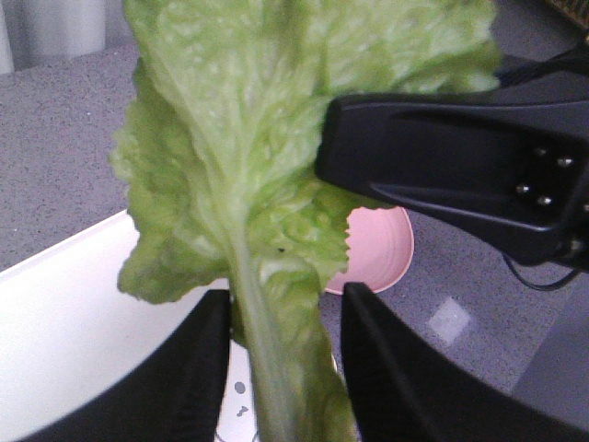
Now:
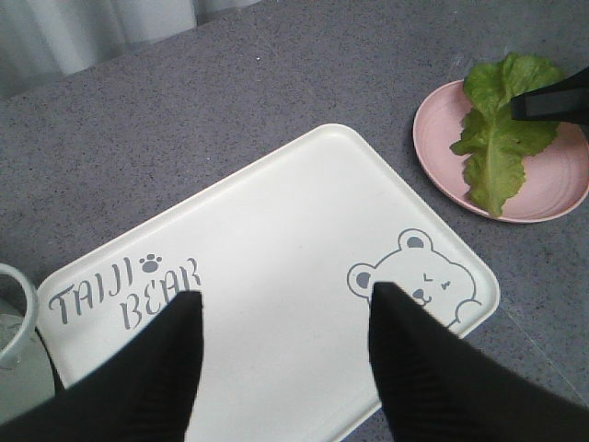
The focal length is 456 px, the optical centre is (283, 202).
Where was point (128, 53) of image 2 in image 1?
out of view
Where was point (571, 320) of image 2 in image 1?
hidden
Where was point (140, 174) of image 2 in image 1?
out of view
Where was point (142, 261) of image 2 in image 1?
out of view
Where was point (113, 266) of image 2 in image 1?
out of view
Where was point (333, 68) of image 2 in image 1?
hidden
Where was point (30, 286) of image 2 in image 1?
out of view
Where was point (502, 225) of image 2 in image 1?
[336, 297]
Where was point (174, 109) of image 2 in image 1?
out of view
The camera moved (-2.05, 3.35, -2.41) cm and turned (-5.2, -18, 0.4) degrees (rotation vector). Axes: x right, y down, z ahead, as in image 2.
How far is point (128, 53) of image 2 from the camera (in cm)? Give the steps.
Match in image 1: out of view, so can't triangulate
Estimated depth ~ 59.8 cm
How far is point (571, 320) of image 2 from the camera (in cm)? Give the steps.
Match in image 1: hidden, so can't triangulate
Estimated depth ~ 42.7 cm
